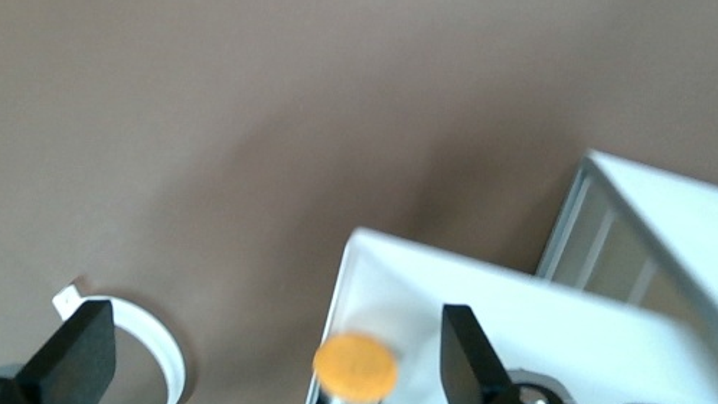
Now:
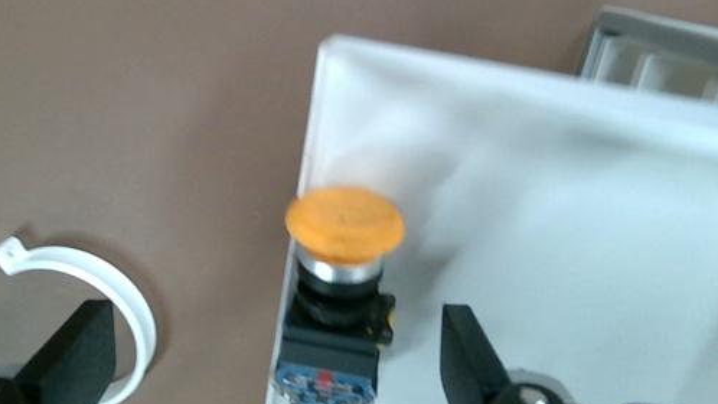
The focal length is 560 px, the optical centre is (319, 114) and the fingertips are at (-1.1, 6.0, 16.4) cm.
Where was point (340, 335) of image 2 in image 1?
out of view
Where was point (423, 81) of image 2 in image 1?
[421, 280]
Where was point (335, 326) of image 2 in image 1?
out of view
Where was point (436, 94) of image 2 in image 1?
[430, 290]
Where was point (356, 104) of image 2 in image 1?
[371, 280]
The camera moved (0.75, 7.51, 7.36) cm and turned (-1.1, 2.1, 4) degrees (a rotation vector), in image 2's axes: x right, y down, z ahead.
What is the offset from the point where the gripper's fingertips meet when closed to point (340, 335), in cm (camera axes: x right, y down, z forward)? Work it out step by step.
Same point in image 1: out of view, so can't triangulate
Depth ≈ 18.7 cm
Right of the camera = (x - centre x) · depth / focal length = (340 - 319) · 18.7 / 560 = 0.7 cm
Down from the camera = (y - centre y) · depth / focal length = (335 - 114) · 18.7 / 560 = 7.4 cm
Offset = (right, down, depth) - fingertips = (0.7, 7.4, 18.7) - (-1.1, 6.0, 16.4) = (1.8, 1.4, 2.3) cm
Between the fingers? no
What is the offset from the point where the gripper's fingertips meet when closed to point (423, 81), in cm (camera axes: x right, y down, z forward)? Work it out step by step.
Same point in image 1: (421, 280)
Lens distortion: small
Without the rotation = (421, 280) rotated by (1.1, -2.1, -4) degrees = (410, 261)
Shift in y = 261 - 81 = 180 px
Pixels from centre = 261 - 114 = 147 px
Depth = (focal length · move down - pixels from centre · move ahead) / shift = (560 · 7.51 - 147 · 7.36) / 180 = (4205.6 - 1081.92) / 180 = 3123.68 / 180 = 17.4 cm
Right of the camera = (x - centre x) · depth / focal length = (423 - 319) · 17.4 / 560 = 3.2 cm
Down from the camera = (y - centre y) · depth / focal length = (81 - 114) · 17.4 / 560 = -1.0 cm
Offset = (right, down, depth) - fingertips = (3.2, -1.0, 17.4) - (-1.1, 6.0, 16.4) = (4.3, -7.0, 1.0) cm
Between the fingers? no
